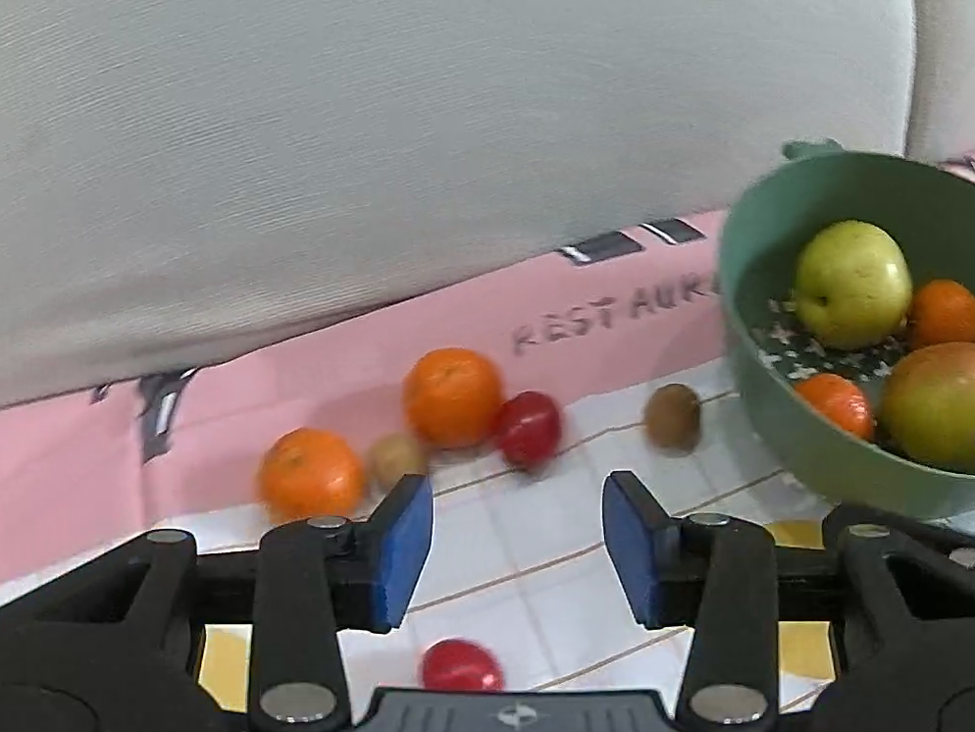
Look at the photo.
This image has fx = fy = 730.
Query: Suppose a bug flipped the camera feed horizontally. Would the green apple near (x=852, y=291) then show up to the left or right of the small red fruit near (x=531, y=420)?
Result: left
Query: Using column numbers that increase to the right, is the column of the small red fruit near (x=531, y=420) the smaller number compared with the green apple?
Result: yes
